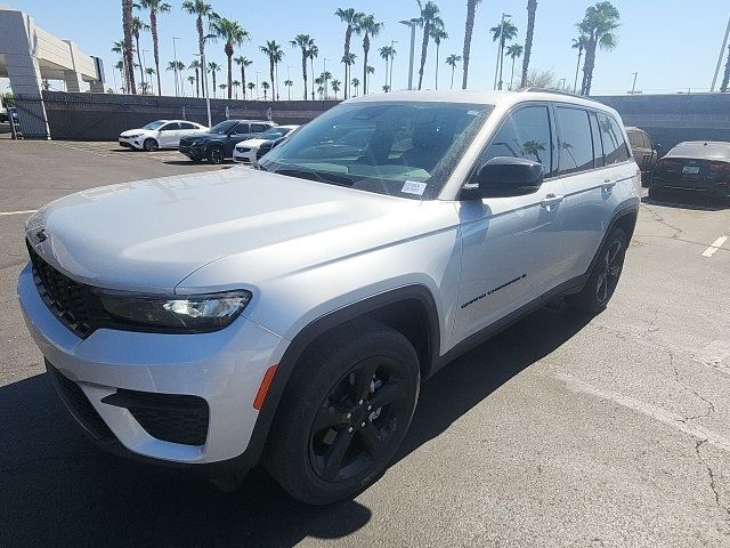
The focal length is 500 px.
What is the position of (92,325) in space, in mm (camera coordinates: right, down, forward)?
(-1000, 191, 1840)

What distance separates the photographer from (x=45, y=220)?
92.6 inches

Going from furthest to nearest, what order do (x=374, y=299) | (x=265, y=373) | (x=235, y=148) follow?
(x=235, y=148) → (x=374, y=299) → (x=265, y=373)

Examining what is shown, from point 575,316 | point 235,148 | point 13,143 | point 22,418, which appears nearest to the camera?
point 22,418

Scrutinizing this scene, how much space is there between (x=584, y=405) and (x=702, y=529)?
101 centimetres

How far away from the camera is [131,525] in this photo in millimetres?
2127

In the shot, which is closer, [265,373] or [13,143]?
[265,373]

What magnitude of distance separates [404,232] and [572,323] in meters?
2.88

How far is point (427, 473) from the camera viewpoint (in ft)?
8.29

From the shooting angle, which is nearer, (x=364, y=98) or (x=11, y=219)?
(x=364, y=98)

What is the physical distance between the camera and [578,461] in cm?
265

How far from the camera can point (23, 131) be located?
1113 inches

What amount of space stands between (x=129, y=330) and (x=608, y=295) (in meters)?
4.38

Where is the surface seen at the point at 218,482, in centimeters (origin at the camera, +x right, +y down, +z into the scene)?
(-57, 81, 195)

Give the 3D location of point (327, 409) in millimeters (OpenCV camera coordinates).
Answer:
(-155, 566, 2094)

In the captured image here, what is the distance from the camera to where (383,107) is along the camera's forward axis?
3.42 metres

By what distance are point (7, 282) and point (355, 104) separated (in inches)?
151

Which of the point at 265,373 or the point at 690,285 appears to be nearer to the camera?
the point at 265,373

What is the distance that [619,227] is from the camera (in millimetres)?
4574

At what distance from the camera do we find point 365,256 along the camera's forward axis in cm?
208

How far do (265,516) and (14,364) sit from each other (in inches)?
89.5

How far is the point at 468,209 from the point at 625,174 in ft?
8.65

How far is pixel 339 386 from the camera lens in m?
2.17
